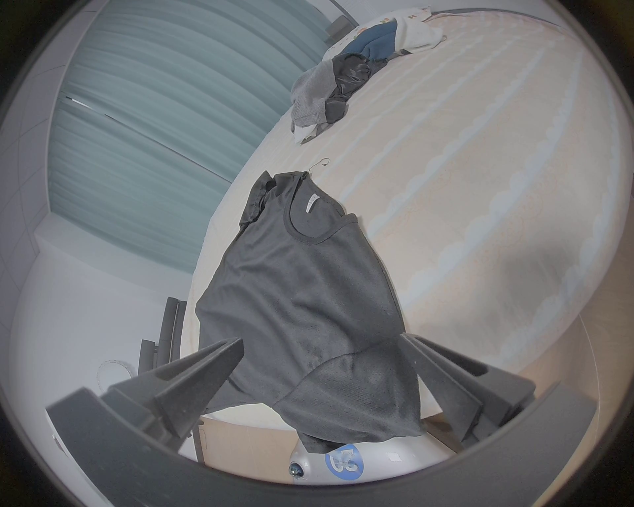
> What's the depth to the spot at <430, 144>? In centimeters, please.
14.4
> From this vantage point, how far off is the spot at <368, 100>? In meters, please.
0.267
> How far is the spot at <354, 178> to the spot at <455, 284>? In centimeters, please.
17.3
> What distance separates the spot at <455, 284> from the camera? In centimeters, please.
9.7
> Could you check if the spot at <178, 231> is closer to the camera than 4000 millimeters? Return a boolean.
True
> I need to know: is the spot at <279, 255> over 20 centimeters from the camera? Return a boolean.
True
